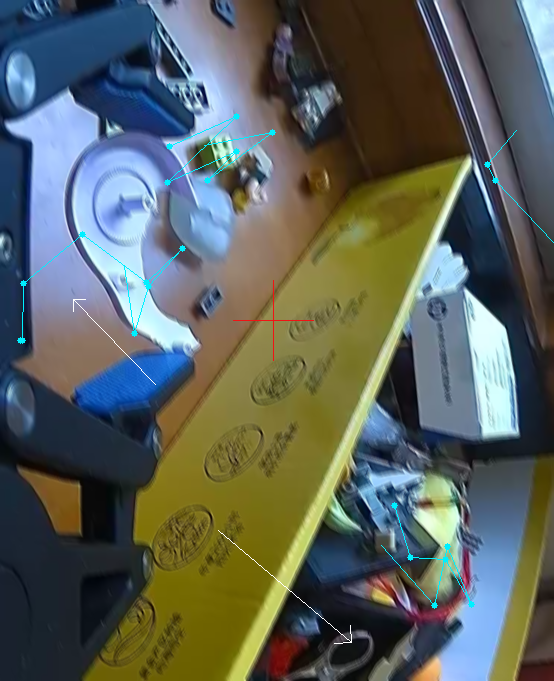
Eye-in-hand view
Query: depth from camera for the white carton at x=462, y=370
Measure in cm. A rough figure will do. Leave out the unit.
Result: 26
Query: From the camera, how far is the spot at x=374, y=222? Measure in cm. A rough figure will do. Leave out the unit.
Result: 32
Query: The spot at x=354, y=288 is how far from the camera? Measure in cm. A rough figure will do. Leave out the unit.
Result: 26
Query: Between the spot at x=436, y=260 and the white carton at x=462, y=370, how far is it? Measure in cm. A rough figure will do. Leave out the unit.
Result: 8
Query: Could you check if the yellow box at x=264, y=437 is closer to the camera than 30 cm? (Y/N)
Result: Y
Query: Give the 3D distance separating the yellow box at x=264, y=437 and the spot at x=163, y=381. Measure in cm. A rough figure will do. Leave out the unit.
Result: 10
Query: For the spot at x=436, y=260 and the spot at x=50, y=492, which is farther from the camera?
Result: spot at x=436, y=260
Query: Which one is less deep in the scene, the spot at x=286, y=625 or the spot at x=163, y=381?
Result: spot at x=163, y=381
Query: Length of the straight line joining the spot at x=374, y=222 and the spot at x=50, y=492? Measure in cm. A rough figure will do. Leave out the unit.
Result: 23
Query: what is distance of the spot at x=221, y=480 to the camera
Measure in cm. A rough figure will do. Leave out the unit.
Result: 20
